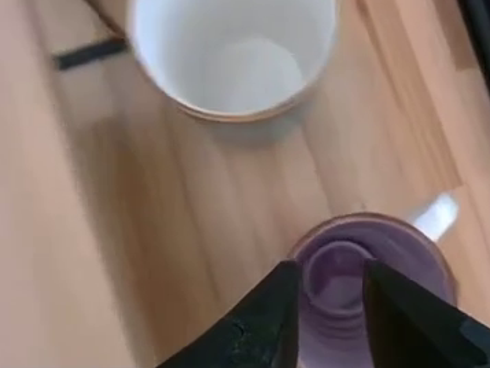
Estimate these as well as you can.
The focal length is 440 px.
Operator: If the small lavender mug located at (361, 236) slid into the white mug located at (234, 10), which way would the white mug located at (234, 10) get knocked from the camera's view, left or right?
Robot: left
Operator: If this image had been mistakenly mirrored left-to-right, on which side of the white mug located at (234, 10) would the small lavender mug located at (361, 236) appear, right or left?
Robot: left
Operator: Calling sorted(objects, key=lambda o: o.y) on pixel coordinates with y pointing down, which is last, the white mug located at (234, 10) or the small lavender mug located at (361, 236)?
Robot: the small lavender mug
